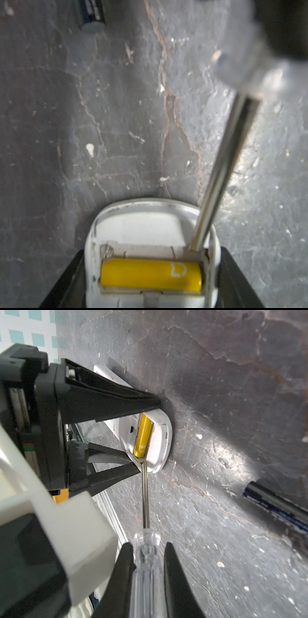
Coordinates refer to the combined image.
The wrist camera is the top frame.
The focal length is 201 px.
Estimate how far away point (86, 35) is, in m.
0.079
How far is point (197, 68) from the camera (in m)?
0.082
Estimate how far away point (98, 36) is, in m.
0.079
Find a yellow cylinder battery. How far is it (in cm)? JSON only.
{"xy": [151, 276], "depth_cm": 8.2}
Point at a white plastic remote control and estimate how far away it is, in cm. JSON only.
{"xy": [140, 225], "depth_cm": 7.9}
